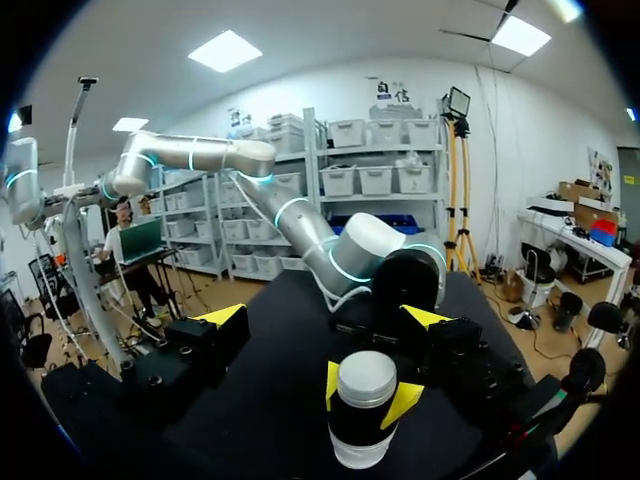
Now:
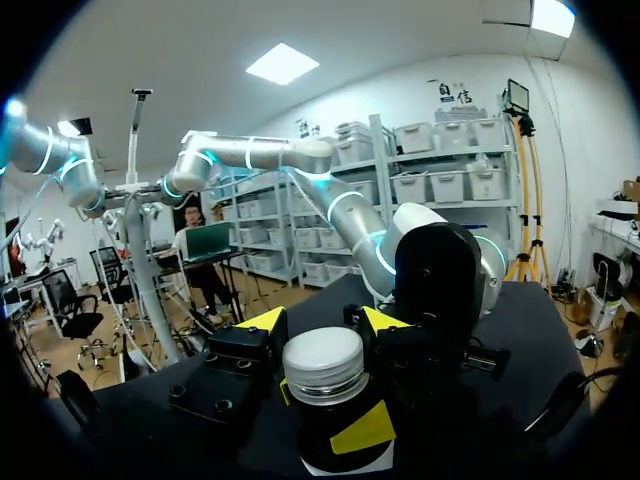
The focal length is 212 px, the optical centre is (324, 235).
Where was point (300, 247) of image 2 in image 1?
[228, 239]
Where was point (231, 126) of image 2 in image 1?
[164, 112]
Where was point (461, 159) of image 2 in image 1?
[391, 154]
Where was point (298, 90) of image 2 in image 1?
[235, 78]
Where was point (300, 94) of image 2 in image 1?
[236, 82]
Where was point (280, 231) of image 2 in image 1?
[207, 223]
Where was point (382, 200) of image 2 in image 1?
[310, 192]
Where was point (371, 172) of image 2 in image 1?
[300, 164]
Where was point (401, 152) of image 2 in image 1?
[332, 146]
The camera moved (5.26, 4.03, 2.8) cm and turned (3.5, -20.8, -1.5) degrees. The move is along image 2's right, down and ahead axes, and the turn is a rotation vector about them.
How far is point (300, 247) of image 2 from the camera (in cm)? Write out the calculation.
Match in image 1: (228, 239)
Lens distortion: too large to triangulate
Estimated depth ≈ 245.6 cm
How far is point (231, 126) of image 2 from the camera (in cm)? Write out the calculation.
Match in image 1: (164, 112)
Lens distortion: too large to triangulate
Estimated depth ≈ 315.2 cm
